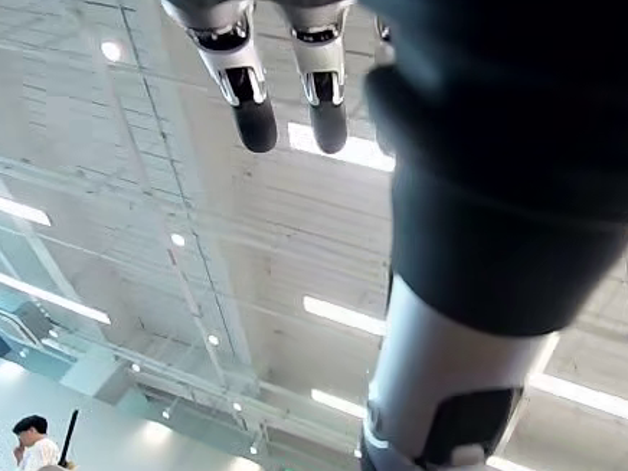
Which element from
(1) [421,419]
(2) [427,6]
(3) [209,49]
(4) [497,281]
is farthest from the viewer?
(3) [209,49]

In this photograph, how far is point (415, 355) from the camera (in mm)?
93

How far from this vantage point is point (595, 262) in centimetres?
7.2

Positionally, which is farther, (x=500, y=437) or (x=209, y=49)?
(x=209, y=49)

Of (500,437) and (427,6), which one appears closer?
(427,6)

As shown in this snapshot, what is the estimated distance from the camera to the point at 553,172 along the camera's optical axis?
55 mm

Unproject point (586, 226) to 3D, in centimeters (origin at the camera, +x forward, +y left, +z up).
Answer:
(6.1, -4.2, 0.1)

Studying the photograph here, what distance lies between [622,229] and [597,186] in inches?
0.59

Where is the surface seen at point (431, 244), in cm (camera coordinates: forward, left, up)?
(8.0, -2.2, -0.2)

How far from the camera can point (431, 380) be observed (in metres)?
0.093

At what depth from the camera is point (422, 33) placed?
2.32 inches

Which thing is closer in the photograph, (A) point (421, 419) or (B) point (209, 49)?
(A) point (421, 419)

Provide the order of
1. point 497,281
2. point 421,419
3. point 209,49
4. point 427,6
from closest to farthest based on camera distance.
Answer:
point 427,6 → point 497,281 → point 421,419 → point 209,49

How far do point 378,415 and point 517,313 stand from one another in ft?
0.271

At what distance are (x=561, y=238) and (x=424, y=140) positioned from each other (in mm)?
27

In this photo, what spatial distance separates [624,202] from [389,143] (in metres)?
0.037

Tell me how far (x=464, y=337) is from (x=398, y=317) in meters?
0.015

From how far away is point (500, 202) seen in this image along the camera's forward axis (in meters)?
0.062

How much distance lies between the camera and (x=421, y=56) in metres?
0.061

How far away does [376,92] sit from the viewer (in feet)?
0.236

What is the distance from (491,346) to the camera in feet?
0.276

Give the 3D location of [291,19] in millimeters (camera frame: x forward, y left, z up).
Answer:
(115, 5, 57)
